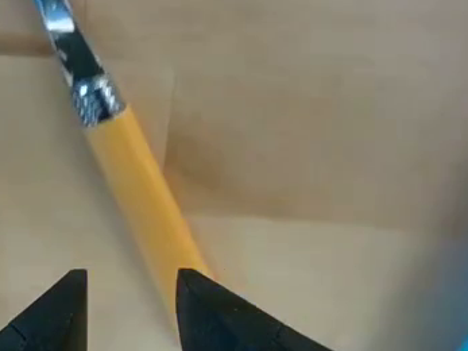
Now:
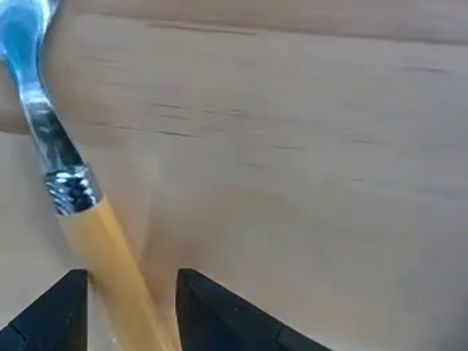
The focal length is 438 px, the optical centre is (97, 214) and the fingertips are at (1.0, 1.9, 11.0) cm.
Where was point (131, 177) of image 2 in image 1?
[150, 87]
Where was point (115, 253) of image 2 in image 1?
[137, 164]
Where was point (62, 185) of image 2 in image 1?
[86, 97]
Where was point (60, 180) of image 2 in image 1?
[83, 91]
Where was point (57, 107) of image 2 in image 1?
[79, 23]
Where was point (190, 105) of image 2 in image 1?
[202, 10]
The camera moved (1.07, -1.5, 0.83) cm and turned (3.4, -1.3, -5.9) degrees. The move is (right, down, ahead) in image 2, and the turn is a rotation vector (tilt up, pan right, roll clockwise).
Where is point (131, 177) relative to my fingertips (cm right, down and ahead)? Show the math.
In image 1: (150, 87)
Lens distortion: small
With the camera's turn undone = (150, 87) rotated by (-3.4, 1.3, 5.9) degrees = (171, 121)
Parallax in y = 121 − 177 = -56 px
Pixels from centre = 121 − 214 = -93 px
Depth = (focal length × move down − pixels from centre × move ahead) / parallax = (438 × (-1.5) − (-93) × 0.83) / (-56) = (-657 − (-77.19)) / (-56) = -579.81 / (-56) = 10.4 cm
Right of the camera = (x − centre x) × depth / focal length = (131 − 97) × 10.4 / 438 = 0.8 cm
Down from the camera = (y − centre y) × depth / focal length = (177 − 214) × 10.4 / 438 = -0.9 cm
From the fingertips = (right, down, depth) − fingertips = (0.8, -0.9, 10.4) − (1.0, 1.9, 11.0) = (-0.2, -2.8, -0.6) cm
Is that point where the fingertips would close? no
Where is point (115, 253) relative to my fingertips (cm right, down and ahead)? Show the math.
In image 1: (137, 164)
Lens distortion: small
With the camera's turn undone = (137, 164) rotated by (-3.4, 1.3, 5.9) degrees = (150, 195)
Parallax in y = 195 − 253 = -58 px
Pixels from centre = 195 − 214 = -19 px
Depth = (focal length × move down − pixels from centre × move ahead) / parallax = (438 × (-1.5) − (-19) × 0.83) / (-58) = (-657 − (-15.77)) / (-58) = -641.23 / (-58) = 11.1 cm
Right of the camera = (x − centre x) × depth / focal length = (115 − 97) × 11.1 / 438 = 0.5 cm
Down from the camera = (y − centre y) × depth / focal length = (253 − 214) × 11.1 / 438 = 1.0 cm
From the fingertips = (right, down, depth) − fingertips = (0.5, 1.0, 11.1) − (1.0, 1.9, 11.0) = (-0.5, -0.9, 0.1) cm
Is that point where the fingertips would close? yes
